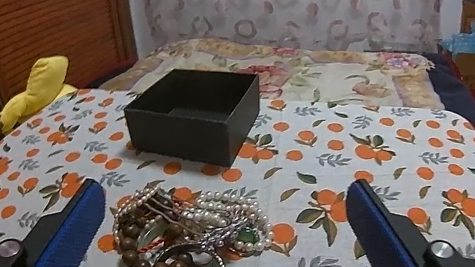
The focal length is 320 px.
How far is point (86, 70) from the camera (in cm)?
122.4
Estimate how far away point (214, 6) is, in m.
2.239
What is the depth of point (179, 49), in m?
1.496
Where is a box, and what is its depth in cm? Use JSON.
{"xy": [217, 100], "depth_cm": 44.0}
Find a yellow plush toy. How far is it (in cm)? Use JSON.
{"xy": [47, 86], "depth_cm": 66.4}
